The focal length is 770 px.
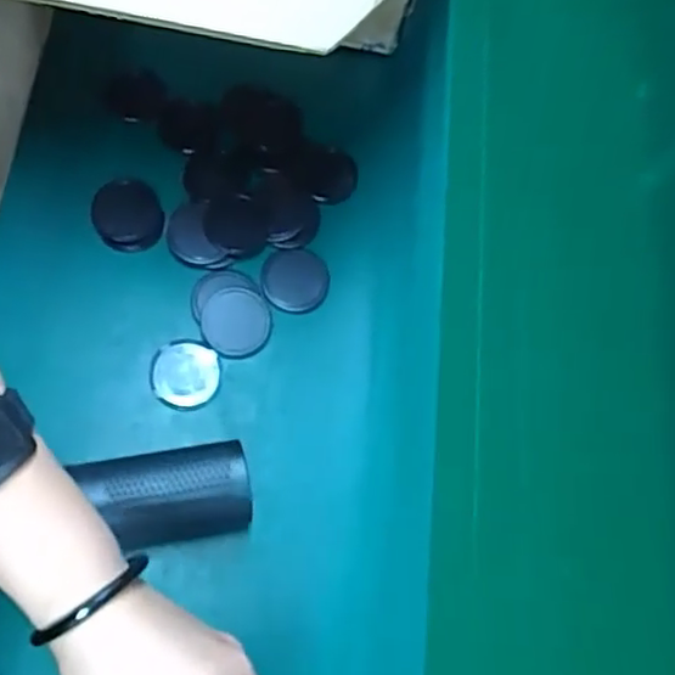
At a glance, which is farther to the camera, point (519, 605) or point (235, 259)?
point (519, 605)

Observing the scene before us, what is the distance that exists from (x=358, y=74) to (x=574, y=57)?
77.6 cm

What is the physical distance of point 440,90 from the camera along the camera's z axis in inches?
27.59

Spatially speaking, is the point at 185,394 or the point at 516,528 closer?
the point at 185,394

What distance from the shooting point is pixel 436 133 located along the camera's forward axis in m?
0.698

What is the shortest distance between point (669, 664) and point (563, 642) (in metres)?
0.081

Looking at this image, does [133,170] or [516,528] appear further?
[516,528]

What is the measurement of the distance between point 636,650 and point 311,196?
1.514 feet

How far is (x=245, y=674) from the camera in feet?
1.131

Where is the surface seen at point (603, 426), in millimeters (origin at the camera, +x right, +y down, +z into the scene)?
(237, 79, 732)

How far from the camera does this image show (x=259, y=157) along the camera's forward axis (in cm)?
60.8

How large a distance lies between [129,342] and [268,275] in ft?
0.379

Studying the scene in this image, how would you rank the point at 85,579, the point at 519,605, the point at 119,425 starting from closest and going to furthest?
1. the point at 85,579
2. the point at 119,425
3. the point at 519,605

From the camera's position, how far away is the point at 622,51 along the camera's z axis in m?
1.302

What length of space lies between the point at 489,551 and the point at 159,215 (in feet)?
1.349

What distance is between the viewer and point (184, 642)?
33.5 centimetres

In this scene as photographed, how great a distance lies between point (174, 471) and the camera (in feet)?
1.565

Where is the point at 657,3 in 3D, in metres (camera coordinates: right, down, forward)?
(0.498, -0.529, 1.261)

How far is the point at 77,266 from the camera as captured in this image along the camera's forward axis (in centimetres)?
55.8

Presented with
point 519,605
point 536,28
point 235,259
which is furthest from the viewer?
point 536,28

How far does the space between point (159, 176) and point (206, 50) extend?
0.420 ft

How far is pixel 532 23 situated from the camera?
131.6 centimetres

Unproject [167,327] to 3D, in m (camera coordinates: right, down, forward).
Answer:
(-0.126, -0.007, 0.555)
